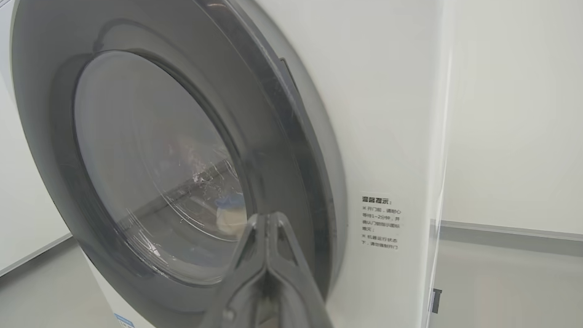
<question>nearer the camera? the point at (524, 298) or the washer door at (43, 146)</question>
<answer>the washer door at (43, 146)</answer>
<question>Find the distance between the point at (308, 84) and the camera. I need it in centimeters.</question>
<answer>21.1cm</answer>
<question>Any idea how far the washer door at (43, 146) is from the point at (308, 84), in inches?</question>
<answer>15.8in</answer>
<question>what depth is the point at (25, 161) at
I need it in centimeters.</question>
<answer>97.7cm</answer>
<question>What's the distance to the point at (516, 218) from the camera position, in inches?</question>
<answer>31.6in</answer>
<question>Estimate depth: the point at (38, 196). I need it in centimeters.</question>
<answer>101.6cm</answer>
